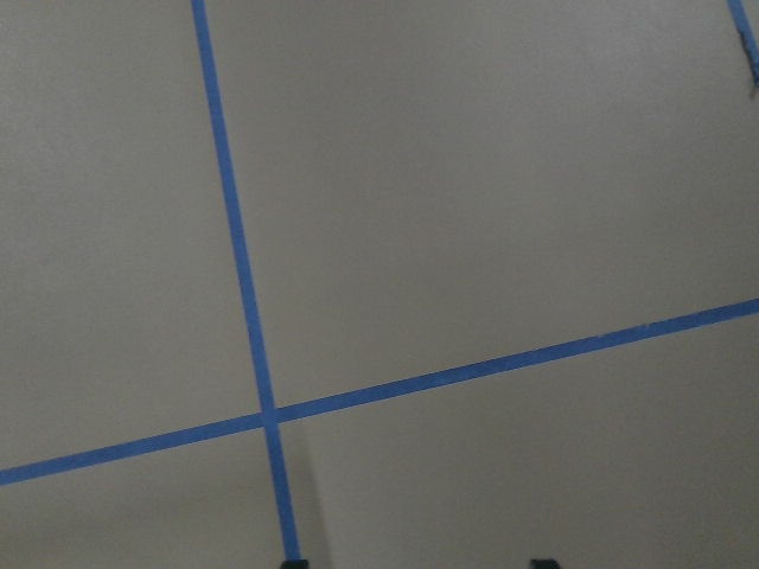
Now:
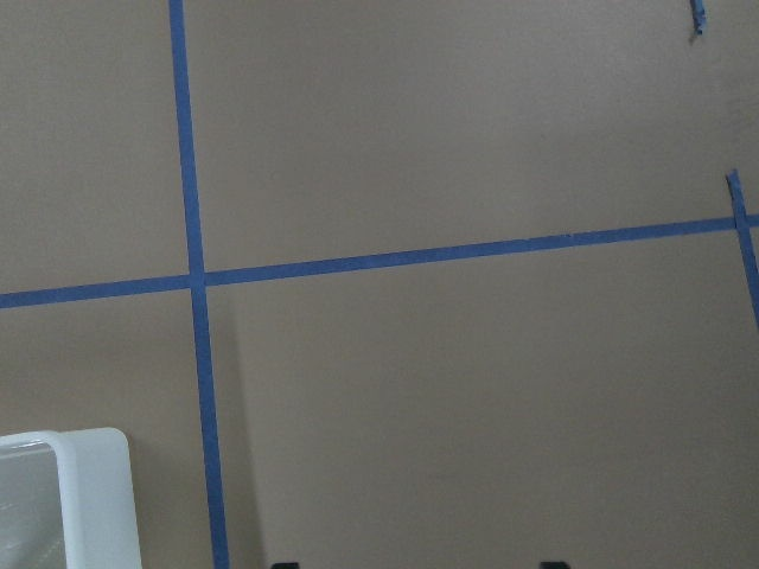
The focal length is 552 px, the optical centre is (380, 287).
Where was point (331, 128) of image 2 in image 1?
[384, 244]
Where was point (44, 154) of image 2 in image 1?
[109, 307]
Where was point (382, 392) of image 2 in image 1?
[469, 516]
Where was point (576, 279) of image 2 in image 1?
[660, 372]
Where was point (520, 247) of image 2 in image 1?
[595, 344]
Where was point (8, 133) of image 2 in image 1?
[73, 290]
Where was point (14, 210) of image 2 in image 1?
[87, 367]
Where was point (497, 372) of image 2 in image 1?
[587, 483]
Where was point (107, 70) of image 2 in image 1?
[159, 215]
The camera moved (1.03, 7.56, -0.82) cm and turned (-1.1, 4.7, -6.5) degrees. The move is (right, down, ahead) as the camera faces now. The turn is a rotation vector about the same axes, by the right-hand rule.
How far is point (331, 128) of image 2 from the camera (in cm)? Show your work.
Match in image 1: (384, 244)
Lens distortion: small
Corrected for the turn = (384, 244) rotated by (1.1, -4.7, 6.5) degrees = (344, 231)
Disparity in y = 231 - 128 = 103 px
Pixels from centre = 231 - 287 = -56 px
Depth = (focal length × move down - pixels from centre × move ahead) / disparity = (552 × 7.56 - (-56) × (-0.82)) / 103 = (4173.12 - 45.92) / 103 = 4127.2 / 103 = 40.1 cm
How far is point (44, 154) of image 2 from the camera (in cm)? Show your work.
Match in image 1: (109, 307)
Lens distortion: small
Corrected for the turn = (109, 307) rotated by (1.1, -4.7, 6.5) degrees = (50, 262)
Disparity in y = 262 - 154 = 108 px
Pixels from centre = 262 - 287 = -25 px
Depth = (focal length × move down - pixels from centre × move ahead) / disparity = (552 × 7.56 - (-25) × (-0.82)) / 108 = (4173.12 - 20.5) / 108 = 4152.62 / 108 = 38.5 cm
